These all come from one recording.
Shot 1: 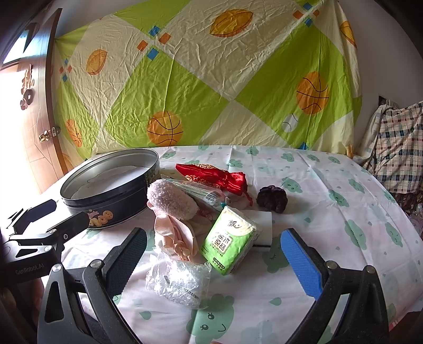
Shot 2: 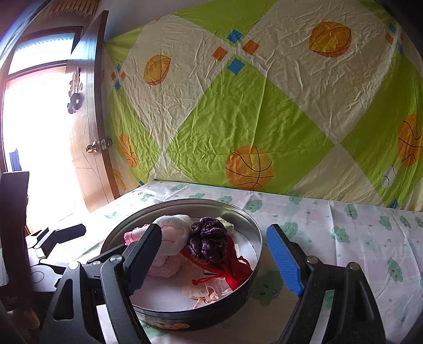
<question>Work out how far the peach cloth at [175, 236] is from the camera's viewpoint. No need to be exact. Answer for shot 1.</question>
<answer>The photo places the peach cloth at [175, 236] at a depth of 190 millimeters.</answer>
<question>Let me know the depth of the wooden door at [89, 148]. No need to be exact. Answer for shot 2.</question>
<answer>In camera coordinates, the wooden door at [89, 148] has a depth of 678 millimeters.</answer>
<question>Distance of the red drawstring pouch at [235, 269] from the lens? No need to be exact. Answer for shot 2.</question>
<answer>Seen from the camera, the red drawstring pouch at [235, 269] lies at a depth of 177 millimeters.</answer>
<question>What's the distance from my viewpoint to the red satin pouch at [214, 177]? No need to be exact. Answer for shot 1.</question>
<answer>Looking through the camera, the red satin pouch at [214, 177] is about 252 millimeters away.</answer>
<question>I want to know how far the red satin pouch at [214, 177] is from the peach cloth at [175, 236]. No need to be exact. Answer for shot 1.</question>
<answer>Measured in 3D, the distance from the red satin pouch at [214, 177] to the peach cloth at [175, 236] is 108 millimeters.</answer>
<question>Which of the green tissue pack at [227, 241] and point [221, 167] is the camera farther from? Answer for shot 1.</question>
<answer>Of the pair the green tissue pack at [227, 241] and point [221, 167], the one farther out is point [221, 167].</answer>
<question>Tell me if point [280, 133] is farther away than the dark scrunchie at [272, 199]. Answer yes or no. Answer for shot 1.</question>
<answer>yes</answer>
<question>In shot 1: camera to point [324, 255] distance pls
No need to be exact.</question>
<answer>The camera sees point [324, 255] at a depth of 171 millimeters.</answer>
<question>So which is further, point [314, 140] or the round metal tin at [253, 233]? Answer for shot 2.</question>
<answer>Of point [314, 140] and the round metal tin at [253, 233], the one sitting further away is point [314, 140].</answer>
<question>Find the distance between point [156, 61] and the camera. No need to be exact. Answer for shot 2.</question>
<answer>Along the camera's viewing axis, point [156, 61] is 437 millimeters out.</answer>
